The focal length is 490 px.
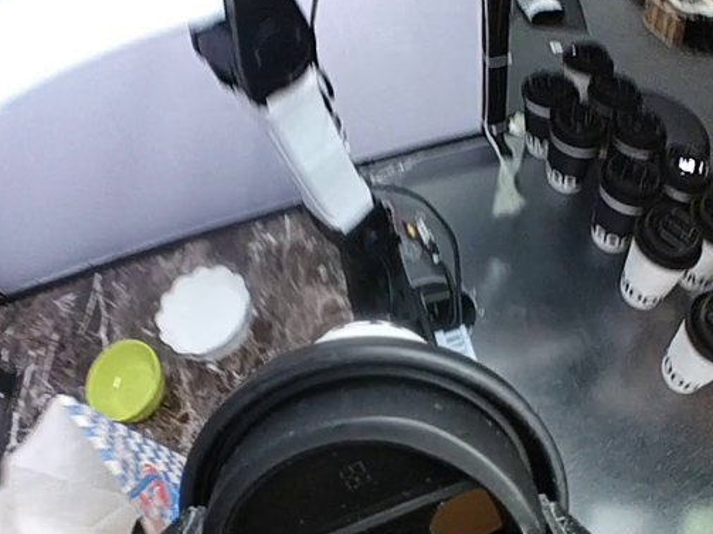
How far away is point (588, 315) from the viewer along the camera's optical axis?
55.9 cm

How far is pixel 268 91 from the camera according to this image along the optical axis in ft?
1.060

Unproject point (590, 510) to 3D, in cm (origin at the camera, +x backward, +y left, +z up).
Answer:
(-42.7, -24.6, -25.5)

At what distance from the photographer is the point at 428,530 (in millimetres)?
81

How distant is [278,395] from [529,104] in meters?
0.686

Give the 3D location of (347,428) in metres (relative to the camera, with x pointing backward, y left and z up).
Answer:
(-0.076, 0.001, -0.026)

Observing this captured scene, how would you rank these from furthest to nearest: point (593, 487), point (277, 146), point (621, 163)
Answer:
1. point (621, 163)
2. point (593, 487)
3. point (277, 146)

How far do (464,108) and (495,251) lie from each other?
253mm

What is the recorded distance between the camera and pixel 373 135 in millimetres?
748

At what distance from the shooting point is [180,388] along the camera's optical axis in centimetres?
59.4

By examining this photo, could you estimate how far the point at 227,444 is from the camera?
0.087 meters

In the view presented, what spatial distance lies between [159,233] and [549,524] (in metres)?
0.846

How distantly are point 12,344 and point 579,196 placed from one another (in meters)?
0.956

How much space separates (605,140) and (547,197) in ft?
0.411

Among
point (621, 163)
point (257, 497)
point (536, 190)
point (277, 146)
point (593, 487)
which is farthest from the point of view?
point (536, 190)

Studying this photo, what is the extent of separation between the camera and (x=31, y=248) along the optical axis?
2.524ft

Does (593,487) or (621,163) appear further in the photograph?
(621,163)

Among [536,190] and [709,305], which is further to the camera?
[536,190]

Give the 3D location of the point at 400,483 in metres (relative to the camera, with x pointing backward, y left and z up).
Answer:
(-0.080, -0.008, -0.038)

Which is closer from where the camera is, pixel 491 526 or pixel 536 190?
pixel 491 526

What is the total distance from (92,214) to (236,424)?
2.619 feet

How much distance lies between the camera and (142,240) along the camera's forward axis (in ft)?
2.706

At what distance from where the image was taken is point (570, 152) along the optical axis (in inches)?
23.94
